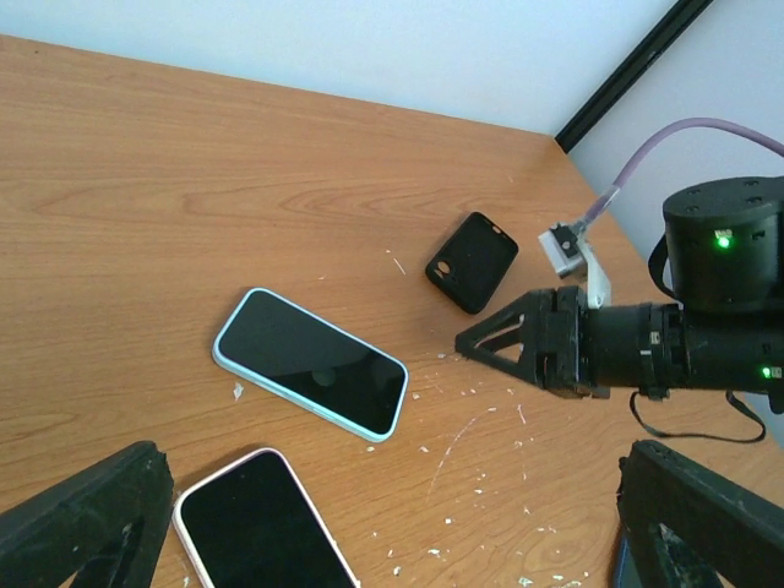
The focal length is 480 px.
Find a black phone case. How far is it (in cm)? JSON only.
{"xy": [474, 257], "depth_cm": 55.5}
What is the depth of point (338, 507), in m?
0.331
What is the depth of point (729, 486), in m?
0.070
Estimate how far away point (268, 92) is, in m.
0.567
